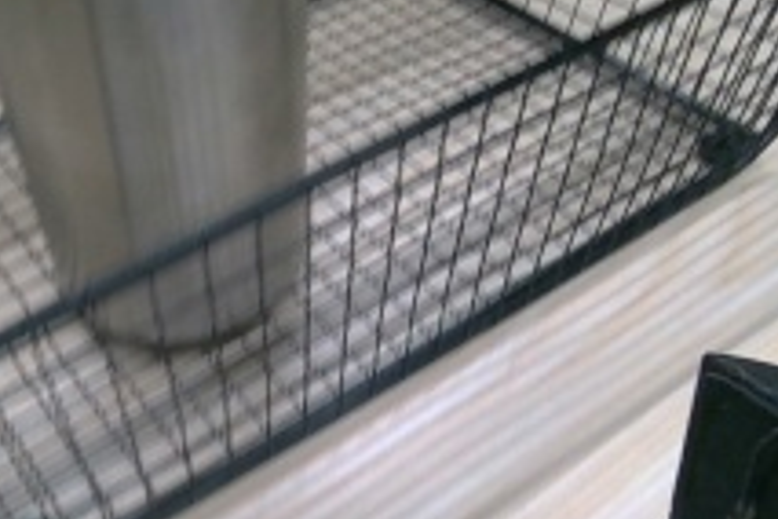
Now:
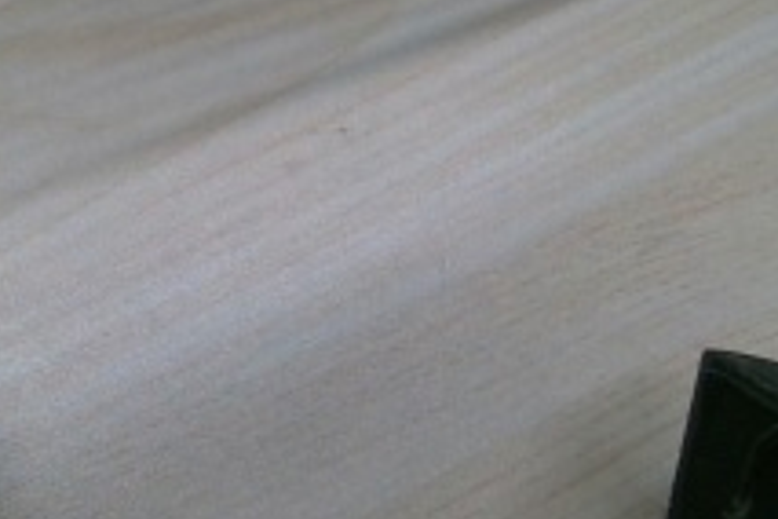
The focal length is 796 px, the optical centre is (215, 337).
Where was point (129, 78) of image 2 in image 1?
out of view
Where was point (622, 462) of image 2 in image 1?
out of view
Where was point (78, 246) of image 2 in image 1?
out of view
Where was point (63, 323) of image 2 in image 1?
out of view
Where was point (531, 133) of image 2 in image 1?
out of view
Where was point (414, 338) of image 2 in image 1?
out of view
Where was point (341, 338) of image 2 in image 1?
out of view
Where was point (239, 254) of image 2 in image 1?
out of view
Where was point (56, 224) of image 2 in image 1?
out of view
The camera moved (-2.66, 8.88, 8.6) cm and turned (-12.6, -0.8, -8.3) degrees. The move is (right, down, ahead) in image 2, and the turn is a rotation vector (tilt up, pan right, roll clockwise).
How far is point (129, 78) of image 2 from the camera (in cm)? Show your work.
In image 1: out of view, so can't triangulate
Estimated depth ≈ 13.0 cm
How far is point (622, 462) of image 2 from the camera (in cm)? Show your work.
In image 1: out of view, so can't triangulate
Estimated depth ≈ 10.1 cm
